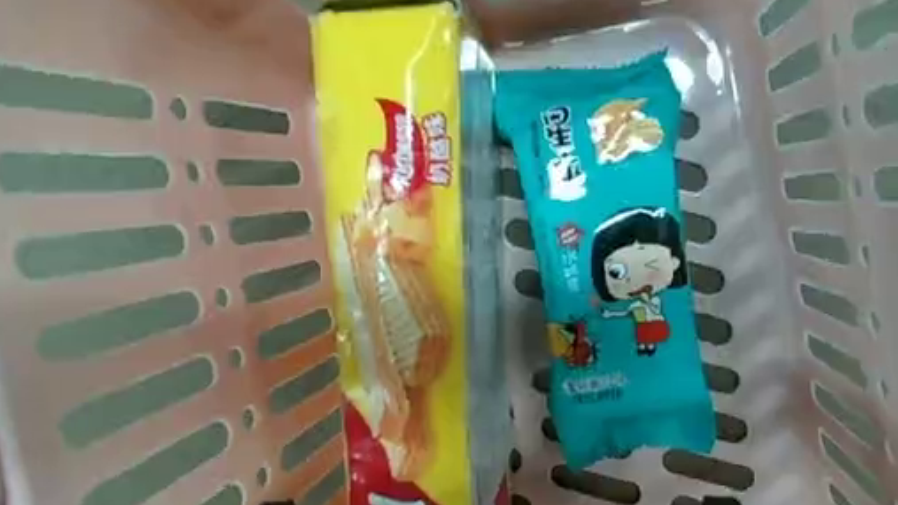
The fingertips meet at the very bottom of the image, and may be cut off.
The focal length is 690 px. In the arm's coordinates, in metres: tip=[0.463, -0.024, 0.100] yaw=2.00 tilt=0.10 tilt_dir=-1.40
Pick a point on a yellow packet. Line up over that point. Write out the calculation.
Yellow packet: pixel (402, 369)
Spot straight below the gripper: (546, 389)
Offset right in the image ≈ -0.023 m
Offset up in the image ≈ 0.031 m
Image right, in the arm's axes = (cos(yaw), sin(yaw)) = (cos(2.00), sin(2.00)) = (-0.416, 0.909)
Image up, in the arm's axes = (-sin(yaw), cos(yaw)) = (-0.909, -0.416)
Move = offset right × image right + offset up × image up = -0.023 × (-0.416, 0.909) + 0.031 × (-0.909, -0.416) = (-0.019, -0.034) m
Goal = tip + move = (0.463, -0.024) + (-0.019, -0.034) = (0.444, -0.058) m
Distance to move = √((-0.019)² + (-0.034)²) = 0.039 m
Lined up before moving (within 0.02 m)? 0.039 ≥ 0.02, so no
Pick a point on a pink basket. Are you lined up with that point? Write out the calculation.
Pink basket: pixel (137, 68)
Spot straight below the gripper: (546, 389)
Offset right in the image ≈ -0.088 m
Offset up in the image ≈ 0.101 m
Image right, in the arm's axes = (cos(yaw), sin(yaw)) = (cos(2.00), sin(2.00)) = (-0.416, 0.909)
Image up, in the arm's axes = (-sin(yaw), cos(yaw)) = (-0.909, -0.416)
Move = offset right × image right + offset up × image up = -0.088 × (-0.416, 0.909) + 0.101 × (-0.909, -0.416) = (-0.055, -0.122) m
Goal = tip + move = (0.463, -0.024) + (-0.055, -0.122) = (0.408, -0.146) m
Distance to move = √((-0.055)² + (-0.122)²) = 0.134 m
Lined up (within 0.02 m)? 0.134 ≥ 0.02, so no
